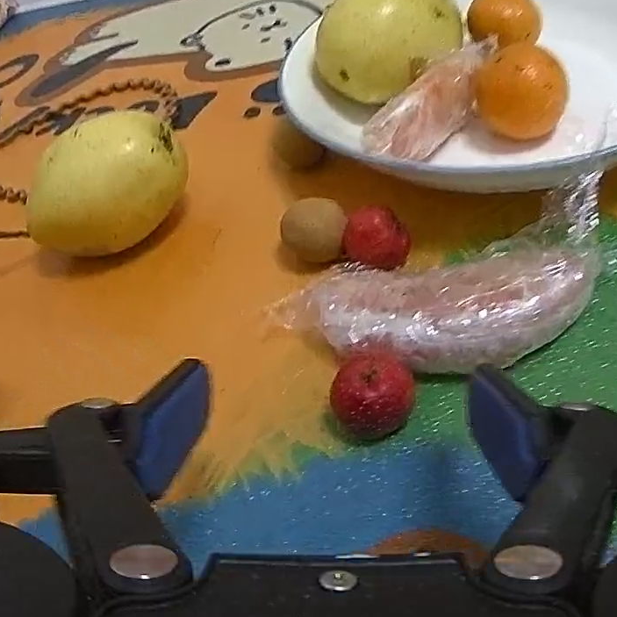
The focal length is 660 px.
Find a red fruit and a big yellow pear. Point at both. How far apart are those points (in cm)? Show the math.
Red fruit: pixel (376, 236), depth ≈ 23.8 cm
Big yellow pear: pixel (106, 183), depth ≈ 26.0 cm
Gap across the image ≈ 11.2 cm
Depth gap = 26.0 − 23.8 = 2.2 cm
Straight-line distance = √(gap across the image² + depth gap²) = √(11.2² + 2.2²) = 11.4 cm
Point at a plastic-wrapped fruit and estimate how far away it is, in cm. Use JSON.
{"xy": [451, 309], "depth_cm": 20.0}
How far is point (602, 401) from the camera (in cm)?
18.5
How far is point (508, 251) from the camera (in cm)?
21.9
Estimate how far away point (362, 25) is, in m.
0.289
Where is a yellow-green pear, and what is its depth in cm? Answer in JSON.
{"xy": [385, 39], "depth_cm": 28.6}
